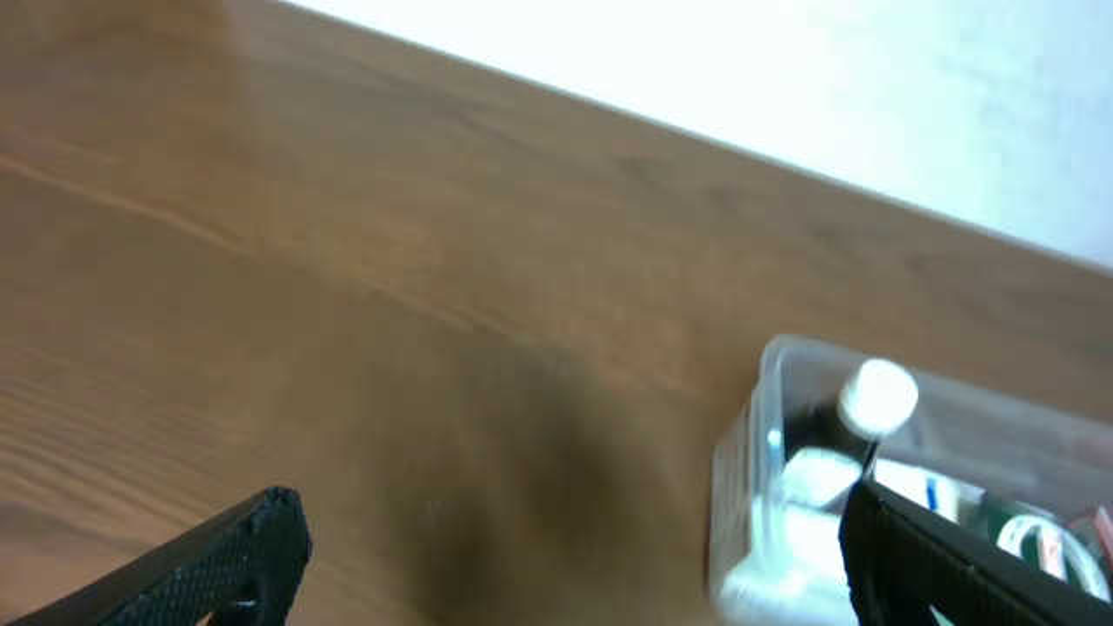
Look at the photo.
Quick check: width of the white cap at (879,397)?
(A) 3.2 inches
(B) 1.6 inches
B

how far away is the white cap at (879,397) from the camera in this shot
(A) 10.7 inches
(B) 22.4 inches
A

